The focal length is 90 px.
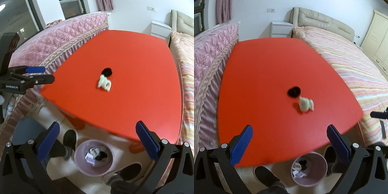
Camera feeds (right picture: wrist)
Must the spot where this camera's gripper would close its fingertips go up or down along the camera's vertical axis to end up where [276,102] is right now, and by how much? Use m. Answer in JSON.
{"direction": "up", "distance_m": 0.026}

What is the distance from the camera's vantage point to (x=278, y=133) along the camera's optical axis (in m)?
0.213

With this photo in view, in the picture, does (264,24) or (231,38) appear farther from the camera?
(264,24)

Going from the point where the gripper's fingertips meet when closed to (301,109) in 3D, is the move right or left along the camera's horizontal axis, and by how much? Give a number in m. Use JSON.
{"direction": "right", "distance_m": 0.031}

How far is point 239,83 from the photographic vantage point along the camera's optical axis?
0.286m

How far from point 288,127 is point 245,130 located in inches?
5.85

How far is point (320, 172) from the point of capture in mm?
384

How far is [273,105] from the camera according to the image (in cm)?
25.9

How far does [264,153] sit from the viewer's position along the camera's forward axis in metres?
0.178

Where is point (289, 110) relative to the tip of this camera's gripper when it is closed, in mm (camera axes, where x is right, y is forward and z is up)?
(-2, 128, 1)

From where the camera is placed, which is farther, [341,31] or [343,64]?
[341,31]

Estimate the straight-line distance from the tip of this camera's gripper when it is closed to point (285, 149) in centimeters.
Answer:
10.5

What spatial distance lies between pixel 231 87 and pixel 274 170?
59.2cm

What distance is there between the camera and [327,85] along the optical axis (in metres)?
0.356

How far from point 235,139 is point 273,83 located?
24.9 centimetres

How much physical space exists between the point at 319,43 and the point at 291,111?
0.973 meters

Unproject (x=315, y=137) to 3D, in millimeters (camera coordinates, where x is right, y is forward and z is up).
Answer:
(66, 221, -108)

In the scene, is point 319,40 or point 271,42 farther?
point 319,40

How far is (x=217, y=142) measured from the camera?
0.723ft

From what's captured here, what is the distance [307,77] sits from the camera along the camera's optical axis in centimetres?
36.2

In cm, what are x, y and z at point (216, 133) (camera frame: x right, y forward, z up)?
(-27.4, 23.2, -12.8)

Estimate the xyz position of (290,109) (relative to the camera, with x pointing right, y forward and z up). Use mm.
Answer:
(-2, 259, -37)

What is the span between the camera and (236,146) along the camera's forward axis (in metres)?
0.066

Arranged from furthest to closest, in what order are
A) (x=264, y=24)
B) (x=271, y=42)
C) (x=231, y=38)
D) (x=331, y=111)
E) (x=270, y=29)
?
(x=270, y=29) → (x=264, y=24) → (x=271, y=42) → (x=231, y=38) → (x=331, y=111)

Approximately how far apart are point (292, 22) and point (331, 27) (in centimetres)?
80.4

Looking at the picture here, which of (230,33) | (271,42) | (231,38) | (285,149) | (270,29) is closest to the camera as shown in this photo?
(285,149)

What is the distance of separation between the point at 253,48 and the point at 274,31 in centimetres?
117.3
